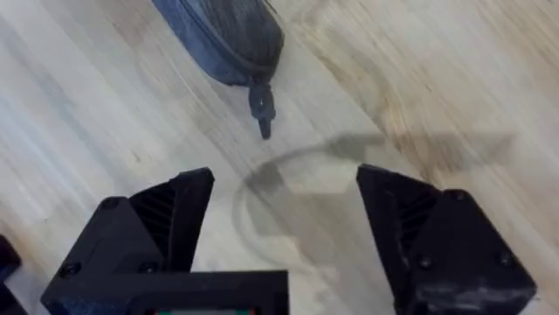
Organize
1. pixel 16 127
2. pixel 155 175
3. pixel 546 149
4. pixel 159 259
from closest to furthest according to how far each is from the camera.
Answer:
pixel 159 259
pixel 546 149
pixel 155 175
pixel 16 127

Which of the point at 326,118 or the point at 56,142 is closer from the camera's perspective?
the point at 326,118

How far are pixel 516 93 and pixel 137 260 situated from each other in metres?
0.324

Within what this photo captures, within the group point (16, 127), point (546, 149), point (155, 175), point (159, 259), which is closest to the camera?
point (159, 259)

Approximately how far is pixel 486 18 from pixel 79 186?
0.447 meters

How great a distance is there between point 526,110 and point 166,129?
345 mm

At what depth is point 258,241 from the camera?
331 mm

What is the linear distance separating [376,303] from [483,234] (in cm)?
23.2

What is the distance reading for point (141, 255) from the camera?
11.4 centimetres

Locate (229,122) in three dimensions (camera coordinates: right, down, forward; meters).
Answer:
(-0.055, -0.031, 0.328)

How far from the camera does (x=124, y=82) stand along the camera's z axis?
343 mm

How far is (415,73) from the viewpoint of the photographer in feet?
0.972

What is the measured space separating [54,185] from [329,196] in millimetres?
312

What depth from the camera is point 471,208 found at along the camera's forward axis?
0.130 metres

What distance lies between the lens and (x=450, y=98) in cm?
29.3

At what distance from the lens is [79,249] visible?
0.118 m

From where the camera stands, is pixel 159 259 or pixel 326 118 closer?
pixel 159 259

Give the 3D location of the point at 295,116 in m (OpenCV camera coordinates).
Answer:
(0.012, -0.036, 0.316)

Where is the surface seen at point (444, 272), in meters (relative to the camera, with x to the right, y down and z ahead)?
(0.052, 0.039, 0.103)

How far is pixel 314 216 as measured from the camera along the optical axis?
0.320 metres

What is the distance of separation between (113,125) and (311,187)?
225 mm

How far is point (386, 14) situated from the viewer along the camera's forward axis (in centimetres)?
29.7
